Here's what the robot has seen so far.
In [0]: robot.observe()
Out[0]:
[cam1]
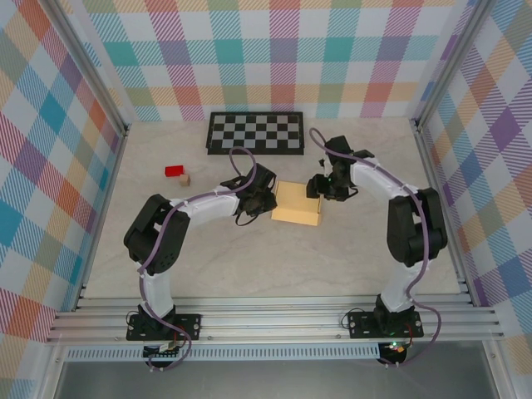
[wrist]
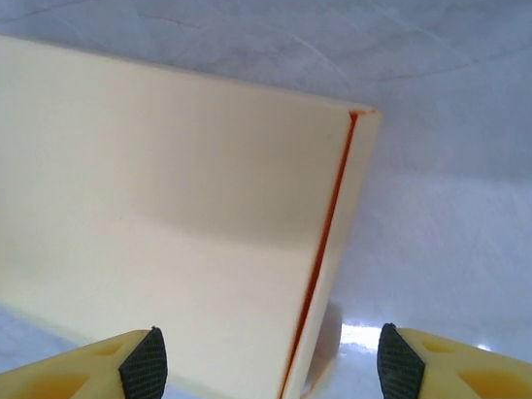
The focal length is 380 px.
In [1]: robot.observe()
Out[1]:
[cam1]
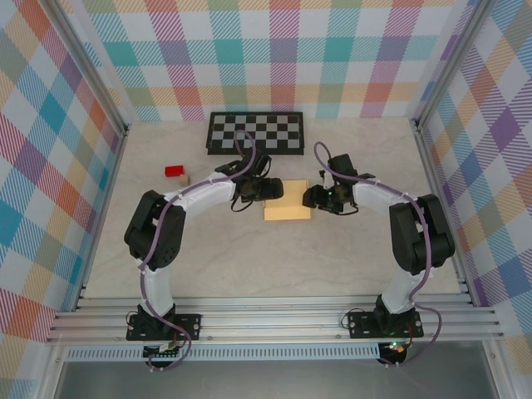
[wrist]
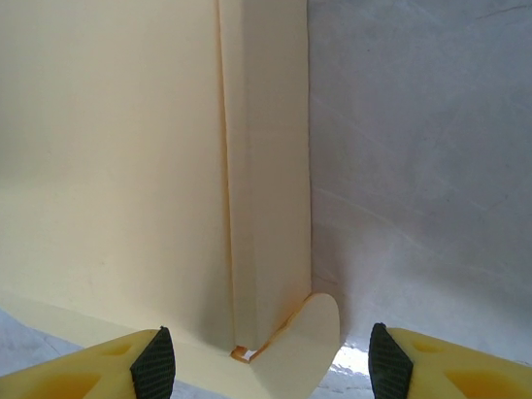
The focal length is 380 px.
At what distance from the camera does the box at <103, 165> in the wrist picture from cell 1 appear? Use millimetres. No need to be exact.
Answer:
109 mm
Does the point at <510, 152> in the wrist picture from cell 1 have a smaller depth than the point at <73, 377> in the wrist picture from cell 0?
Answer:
nope
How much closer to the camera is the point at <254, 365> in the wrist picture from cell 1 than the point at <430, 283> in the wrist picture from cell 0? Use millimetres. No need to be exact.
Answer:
46 mm
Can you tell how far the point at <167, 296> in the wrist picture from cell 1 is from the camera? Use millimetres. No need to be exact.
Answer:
104 mm
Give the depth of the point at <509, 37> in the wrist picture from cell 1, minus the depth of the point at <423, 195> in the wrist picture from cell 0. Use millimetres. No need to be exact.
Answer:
-43 mm
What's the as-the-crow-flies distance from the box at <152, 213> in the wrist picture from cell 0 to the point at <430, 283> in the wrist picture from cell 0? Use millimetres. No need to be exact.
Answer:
103 mm
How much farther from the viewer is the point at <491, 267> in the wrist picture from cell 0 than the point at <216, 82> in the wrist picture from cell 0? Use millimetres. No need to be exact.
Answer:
28 mm
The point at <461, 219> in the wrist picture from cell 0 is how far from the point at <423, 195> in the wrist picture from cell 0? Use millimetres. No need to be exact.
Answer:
15 mm
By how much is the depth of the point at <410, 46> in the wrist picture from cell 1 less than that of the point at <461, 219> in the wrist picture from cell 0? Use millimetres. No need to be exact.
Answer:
31 mm
